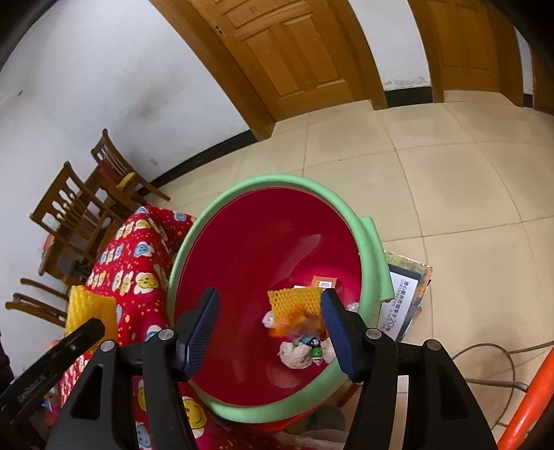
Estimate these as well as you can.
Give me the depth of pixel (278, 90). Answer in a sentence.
In this image, the depth of pixel (278, 90) is roughly 132.6cm.
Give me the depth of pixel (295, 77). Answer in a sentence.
In this image, the depth of pixel (295, 77) is roughly 120.4cm.
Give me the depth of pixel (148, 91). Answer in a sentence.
In this image, the depth of pixel (148, 91) is roughly 116.7cm.
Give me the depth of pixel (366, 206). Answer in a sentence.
In this image, the depth of pixel (366, 206) is roughly 78.2cm.
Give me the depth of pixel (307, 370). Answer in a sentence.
In this image, the depth of pixel (307, 370) is roughly 30.0cm.
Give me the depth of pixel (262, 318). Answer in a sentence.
In this image, the depth of pixel (262, 318) is roughly 36.3cm.
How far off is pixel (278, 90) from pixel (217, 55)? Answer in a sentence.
The distance of pixel (217, 55) from pixel (278, 90) is about 53.2cm.
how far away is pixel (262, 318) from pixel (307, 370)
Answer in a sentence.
Measured point to point, pixel (307, 370) and pixel (262, 318) are 12.3cm apart.
